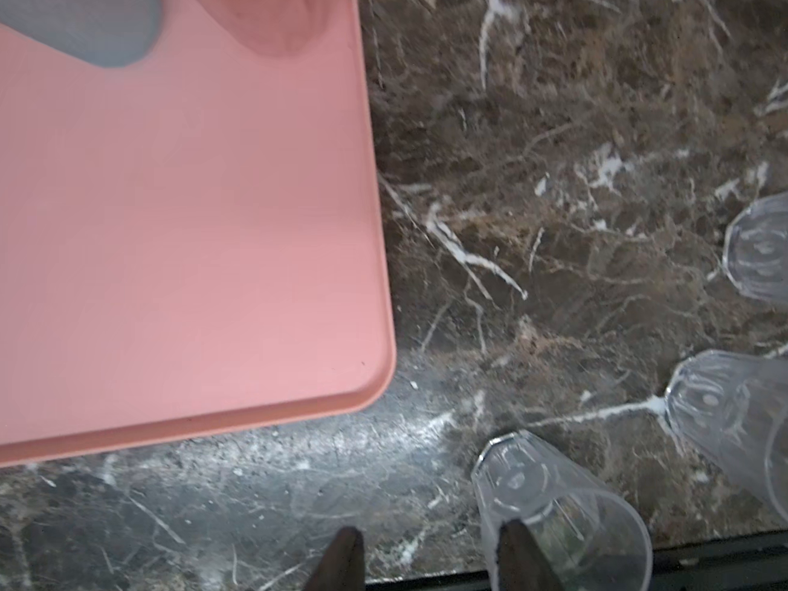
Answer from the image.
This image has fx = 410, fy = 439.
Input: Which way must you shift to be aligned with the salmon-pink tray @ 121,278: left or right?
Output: left
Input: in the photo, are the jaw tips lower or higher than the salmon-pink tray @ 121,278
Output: lower
